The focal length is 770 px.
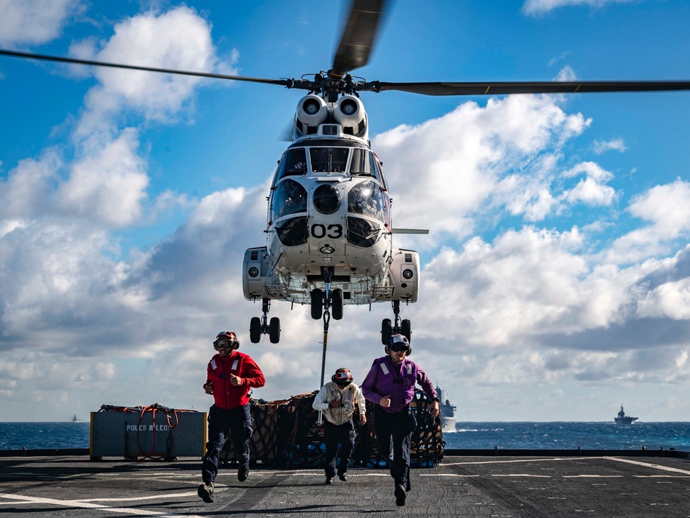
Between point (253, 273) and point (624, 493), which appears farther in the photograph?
point (253, 273)

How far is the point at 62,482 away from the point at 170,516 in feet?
14.2

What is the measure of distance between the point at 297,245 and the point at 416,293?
6.12 metres

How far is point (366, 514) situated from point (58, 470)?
7.66m

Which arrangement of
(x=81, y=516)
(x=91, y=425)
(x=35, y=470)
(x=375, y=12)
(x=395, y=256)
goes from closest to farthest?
(x=81, y=516), (x=375, y=12), (x=35, y=470), (x=91, y=425), (x=395, y=256)

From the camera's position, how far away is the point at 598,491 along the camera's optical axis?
975cm

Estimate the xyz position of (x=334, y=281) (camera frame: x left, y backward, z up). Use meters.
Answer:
(0.26, -18.20, -0.54)

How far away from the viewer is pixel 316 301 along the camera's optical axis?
60.8 ft

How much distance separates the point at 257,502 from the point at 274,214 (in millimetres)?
9416

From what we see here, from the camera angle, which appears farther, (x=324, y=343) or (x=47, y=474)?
(x=324, y=343)

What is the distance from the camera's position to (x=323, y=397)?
10758 mm

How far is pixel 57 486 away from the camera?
1023 cm

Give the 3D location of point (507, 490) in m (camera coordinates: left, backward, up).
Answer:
(-2.08, -9.83, -2.96)

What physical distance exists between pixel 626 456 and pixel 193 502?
504 inches

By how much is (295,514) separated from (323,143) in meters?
11.3

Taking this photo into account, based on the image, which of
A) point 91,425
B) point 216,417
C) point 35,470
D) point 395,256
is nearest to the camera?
point 216,417

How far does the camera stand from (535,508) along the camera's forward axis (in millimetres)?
8084

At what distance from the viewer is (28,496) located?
902 cm

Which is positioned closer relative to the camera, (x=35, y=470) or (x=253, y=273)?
(x=35, y=470)

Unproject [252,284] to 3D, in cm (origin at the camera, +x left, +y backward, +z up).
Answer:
(259, -2156, -72)

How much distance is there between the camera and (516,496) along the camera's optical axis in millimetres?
9193

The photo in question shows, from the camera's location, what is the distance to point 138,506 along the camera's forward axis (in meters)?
8.07

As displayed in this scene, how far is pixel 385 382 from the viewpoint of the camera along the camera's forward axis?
9010 mm
